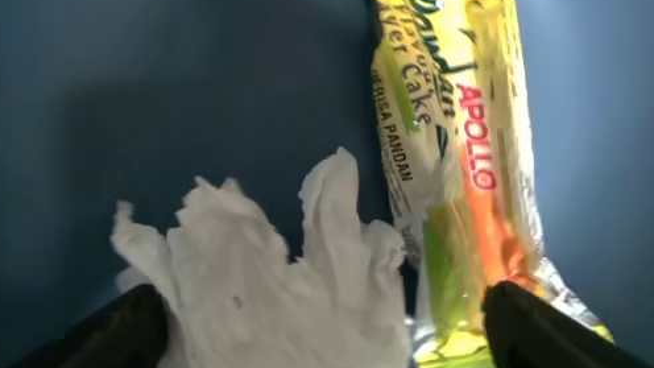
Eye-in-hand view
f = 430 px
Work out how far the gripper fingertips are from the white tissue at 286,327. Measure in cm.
0.8cm.

